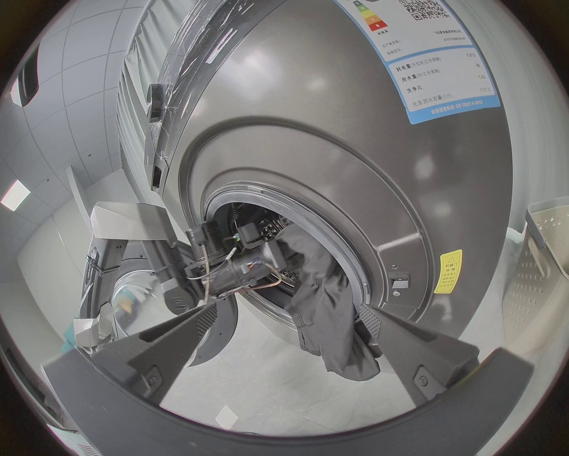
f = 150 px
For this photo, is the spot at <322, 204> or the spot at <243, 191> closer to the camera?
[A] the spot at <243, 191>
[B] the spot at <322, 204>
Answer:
[B]
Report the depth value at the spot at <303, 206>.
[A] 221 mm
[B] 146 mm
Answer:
[B]
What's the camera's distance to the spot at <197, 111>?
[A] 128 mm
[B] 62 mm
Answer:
[A]
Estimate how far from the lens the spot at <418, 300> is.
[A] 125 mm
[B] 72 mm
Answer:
[A]
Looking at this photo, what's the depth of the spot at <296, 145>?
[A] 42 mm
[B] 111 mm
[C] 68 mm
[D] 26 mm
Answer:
[B]
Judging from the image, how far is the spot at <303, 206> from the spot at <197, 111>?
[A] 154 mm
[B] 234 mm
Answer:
[A]
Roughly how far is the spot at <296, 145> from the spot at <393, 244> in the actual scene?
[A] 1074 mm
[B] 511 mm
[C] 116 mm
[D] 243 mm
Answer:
[C]
